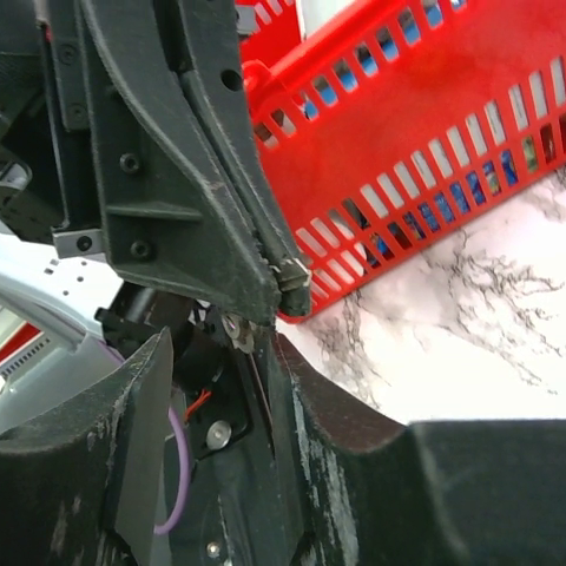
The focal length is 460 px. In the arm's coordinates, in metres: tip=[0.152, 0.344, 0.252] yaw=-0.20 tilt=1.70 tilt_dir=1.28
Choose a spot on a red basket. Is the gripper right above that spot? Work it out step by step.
Red basket: at (414, 114)
Going straight down, the gripper lands at: (460, 559)
Error right in the picture ≈ 0.102 m, after correcting for the viewing angle (in raw pixels, the point is left of the landing spot)
Error up in the picture ≈ 0.227 m
Picture right, in the arm's axes = (cos(yaw), sin(yaw)) = (cos(-0.20), sin(-0.20)) = (0.980, -0.199)
Picture up, in the arm's axes = (-sin(yaw), cos(yaw)) = (0.199, 0.980)
Move = error right × picture right + error up × picture up = 0.102 × (0.980, -0.199) + 0.227 × (0.199, 0.980) = (0.145, 0.202) m
New position = tip + move = (0.152, 0.344) + (0.145, 0.202) = (0.297, 0.546) m
Distance to move = √(0.145² + 0.202²) = 0.249 m
Lined up (within 0.02 m)? 0.249 ≥ 0.02, so no
